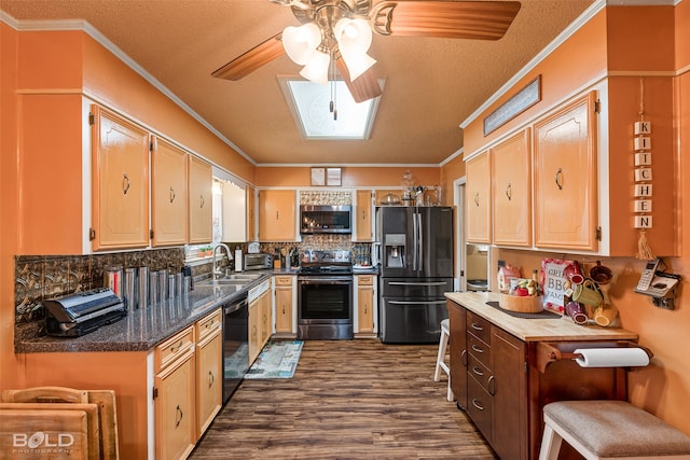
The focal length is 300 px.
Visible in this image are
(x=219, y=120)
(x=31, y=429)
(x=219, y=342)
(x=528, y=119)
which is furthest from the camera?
(x=219, y=120)

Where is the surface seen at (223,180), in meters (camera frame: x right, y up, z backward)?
(-1.42, 0.58, -3.58)

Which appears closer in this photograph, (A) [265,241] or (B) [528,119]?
(B) [528,119]

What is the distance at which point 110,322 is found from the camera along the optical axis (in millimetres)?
1777

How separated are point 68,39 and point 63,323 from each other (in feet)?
4.85

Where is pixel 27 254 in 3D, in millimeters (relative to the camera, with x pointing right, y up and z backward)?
(-1637, -128, -1569)

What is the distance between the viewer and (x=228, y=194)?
4133mm

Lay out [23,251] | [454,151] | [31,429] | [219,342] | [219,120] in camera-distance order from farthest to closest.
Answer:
[454,151]
[219,120]
[219,342]
[23,251]
[31,429]

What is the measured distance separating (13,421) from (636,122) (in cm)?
312

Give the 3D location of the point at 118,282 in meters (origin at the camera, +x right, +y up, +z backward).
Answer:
(-1.48, -0.34, -1.98)

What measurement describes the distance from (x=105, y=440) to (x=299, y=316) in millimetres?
2805

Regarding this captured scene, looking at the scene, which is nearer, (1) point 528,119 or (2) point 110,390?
(2) point 110,390

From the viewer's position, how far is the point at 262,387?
288cm

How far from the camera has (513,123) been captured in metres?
2.19

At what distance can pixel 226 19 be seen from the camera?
157 cm

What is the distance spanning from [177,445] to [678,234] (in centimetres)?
282

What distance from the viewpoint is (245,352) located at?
118 inches

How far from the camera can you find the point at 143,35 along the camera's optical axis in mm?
1680

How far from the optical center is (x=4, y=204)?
4.99 feet

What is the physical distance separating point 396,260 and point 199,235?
7.84ft

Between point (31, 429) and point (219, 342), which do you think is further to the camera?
point (219, 342)

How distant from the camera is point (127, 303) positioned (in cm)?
202

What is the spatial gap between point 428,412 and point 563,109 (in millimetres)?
2358
